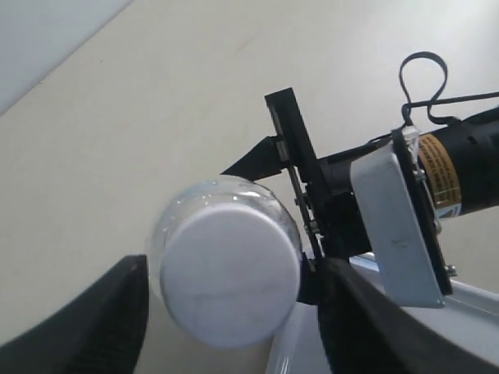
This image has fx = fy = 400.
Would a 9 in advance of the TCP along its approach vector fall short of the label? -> No.
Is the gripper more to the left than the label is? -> Yes.
